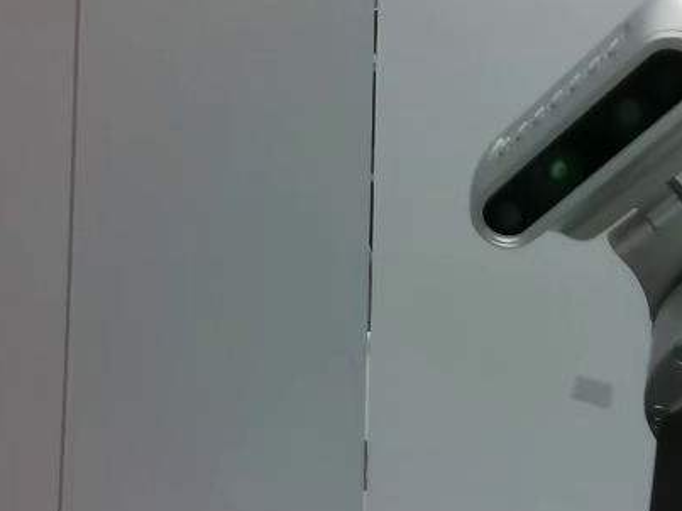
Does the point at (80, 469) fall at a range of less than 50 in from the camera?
Yep
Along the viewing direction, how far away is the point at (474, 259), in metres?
0.89 m
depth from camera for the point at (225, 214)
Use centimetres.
71 cm
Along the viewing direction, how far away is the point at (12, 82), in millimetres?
537 mm
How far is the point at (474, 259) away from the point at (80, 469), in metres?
0.43 m
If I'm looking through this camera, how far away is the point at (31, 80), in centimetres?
55 cm
